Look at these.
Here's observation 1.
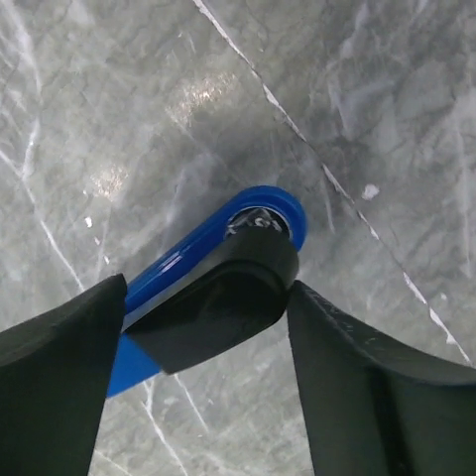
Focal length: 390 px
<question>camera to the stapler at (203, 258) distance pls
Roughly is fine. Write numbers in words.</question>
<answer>fourteen centimetres</answer>
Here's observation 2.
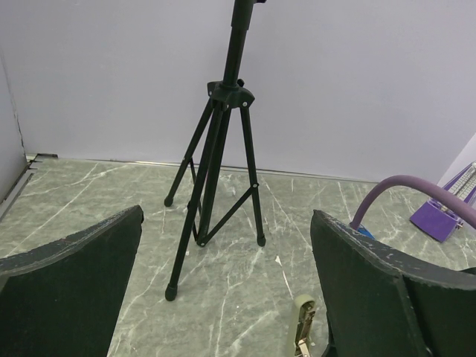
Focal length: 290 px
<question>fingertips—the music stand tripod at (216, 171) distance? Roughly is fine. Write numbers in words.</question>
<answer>thirty-one centimetres</answer>
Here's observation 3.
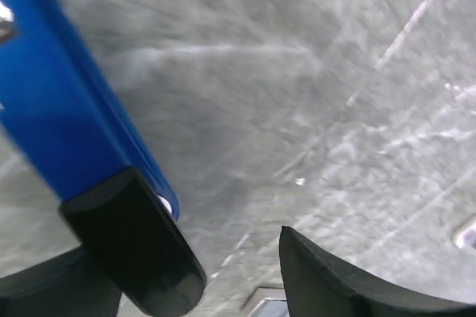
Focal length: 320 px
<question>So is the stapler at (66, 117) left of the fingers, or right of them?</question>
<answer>left</answer>
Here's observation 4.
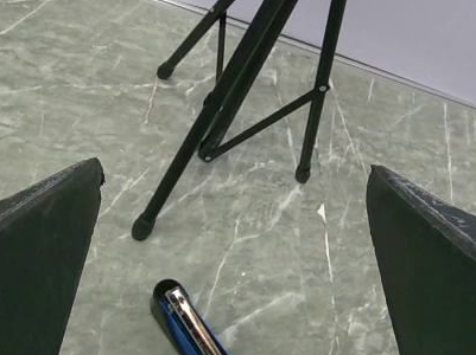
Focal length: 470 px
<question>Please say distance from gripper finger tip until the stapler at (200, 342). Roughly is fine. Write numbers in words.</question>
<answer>twenty-nine centimetres</answer>
